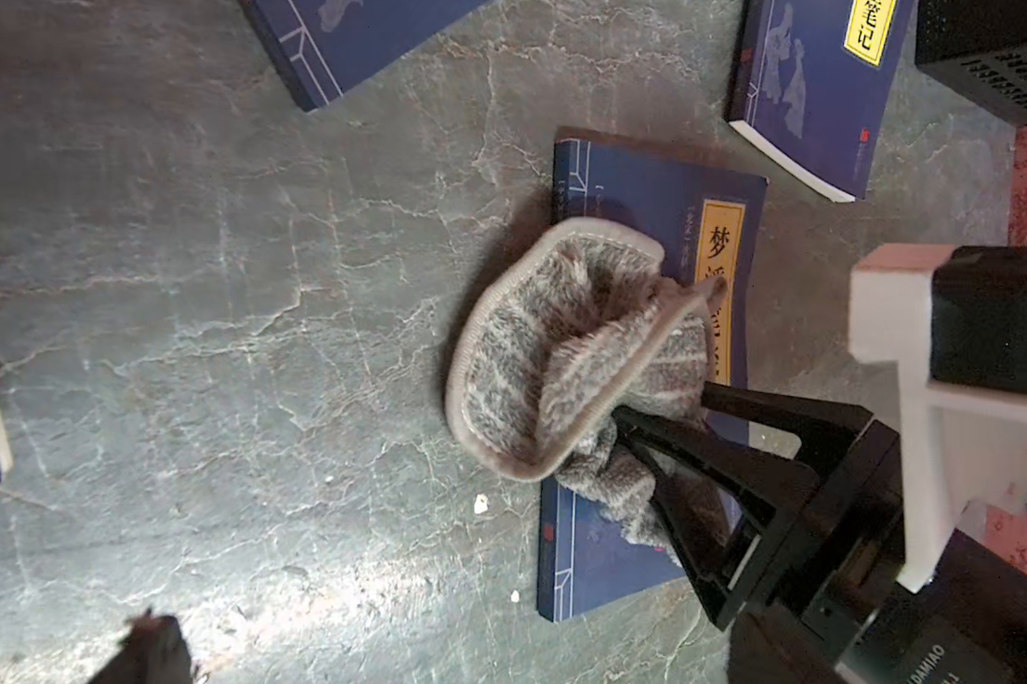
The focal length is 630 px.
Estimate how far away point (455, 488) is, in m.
0.237
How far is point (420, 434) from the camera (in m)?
0.226
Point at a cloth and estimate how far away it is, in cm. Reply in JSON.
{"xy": [582, 335], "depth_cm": 25.1}
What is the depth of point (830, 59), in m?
0.370
